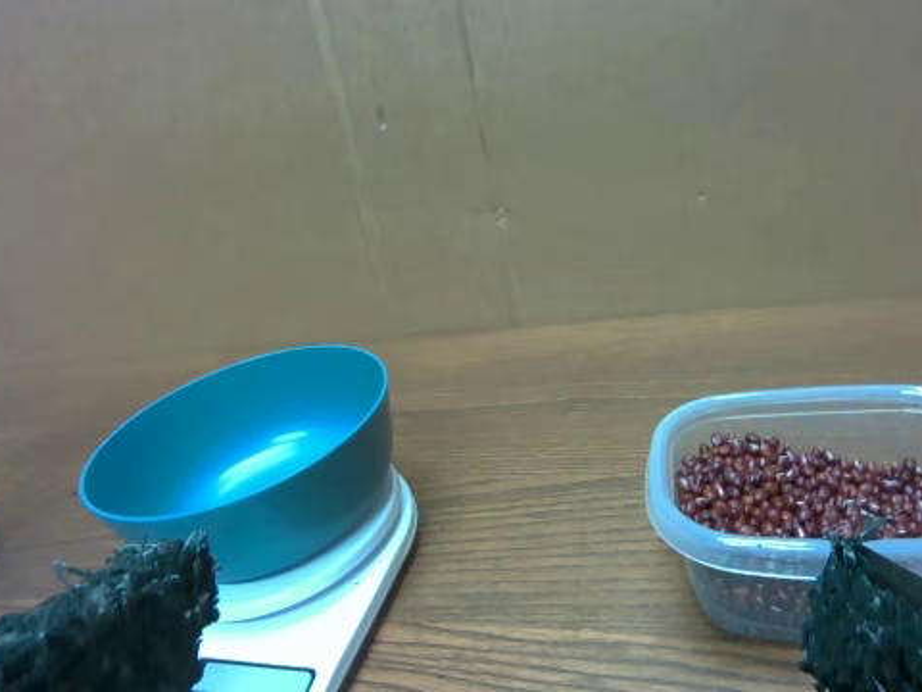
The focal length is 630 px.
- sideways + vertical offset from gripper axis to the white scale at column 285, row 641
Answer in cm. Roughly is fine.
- Left: 12 cm, then down: 19 cm.
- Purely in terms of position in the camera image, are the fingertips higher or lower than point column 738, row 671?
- Higher.
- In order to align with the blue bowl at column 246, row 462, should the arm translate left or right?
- Left.
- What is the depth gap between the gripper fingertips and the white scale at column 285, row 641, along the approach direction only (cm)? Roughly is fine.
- ~14 cm.
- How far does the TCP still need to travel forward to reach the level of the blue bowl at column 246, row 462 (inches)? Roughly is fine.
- ~11 in.
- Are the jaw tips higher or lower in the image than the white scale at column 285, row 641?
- Higher.
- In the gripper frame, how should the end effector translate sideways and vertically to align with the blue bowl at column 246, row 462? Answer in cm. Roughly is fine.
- Left: 18 cm, then down: 17 cm.
